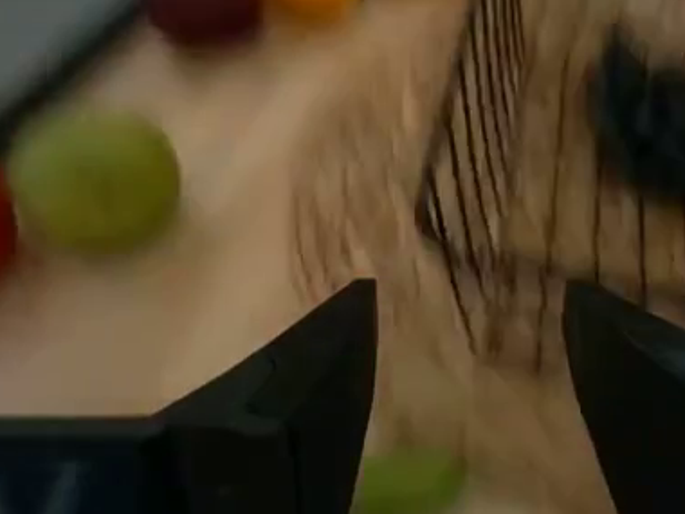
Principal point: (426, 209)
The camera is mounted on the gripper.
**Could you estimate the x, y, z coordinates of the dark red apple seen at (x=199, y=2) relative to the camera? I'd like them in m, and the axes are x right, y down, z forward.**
(-0.152, -0.139, 0.390)

